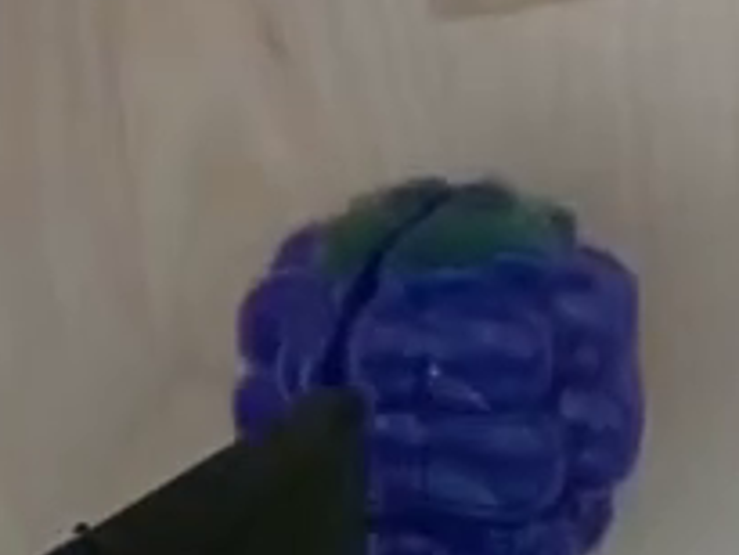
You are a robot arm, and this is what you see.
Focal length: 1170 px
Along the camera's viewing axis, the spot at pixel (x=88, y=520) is 17.5 cm out.
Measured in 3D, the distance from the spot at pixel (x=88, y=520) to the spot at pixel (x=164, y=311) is 3.2 cm.
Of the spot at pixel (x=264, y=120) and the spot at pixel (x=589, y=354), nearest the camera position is the spot at pixel (x=589, y=354).
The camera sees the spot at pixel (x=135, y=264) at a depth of 16.9 cm.
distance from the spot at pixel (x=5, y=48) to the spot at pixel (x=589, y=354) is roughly 9.5 cm
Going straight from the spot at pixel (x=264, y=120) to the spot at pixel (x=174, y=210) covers 1.8 cm.
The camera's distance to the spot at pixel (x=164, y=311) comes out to 16.9 cm.
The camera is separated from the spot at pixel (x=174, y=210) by 16.7 cm.
